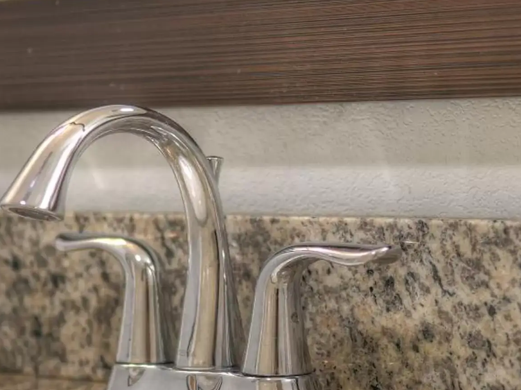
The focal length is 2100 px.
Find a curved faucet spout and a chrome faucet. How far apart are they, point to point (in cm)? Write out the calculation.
Curved faucet spout: pixel (201, 220), depth ≈ 126.7 cm
Chrome faucet: pixel (206, 284), depth ≈ 127.4 cm
Offset in the image plane ≈ 3.9 cm
Depth offset = 127.4 - 126.7 = 0.7 cm
Total distance = √(offset in the image plane² + depth offset²) = √(3.9² + 0.7²) = 4.0 cm
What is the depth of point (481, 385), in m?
1.25
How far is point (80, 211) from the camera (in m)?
1.40
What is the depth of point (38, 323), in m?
1.42
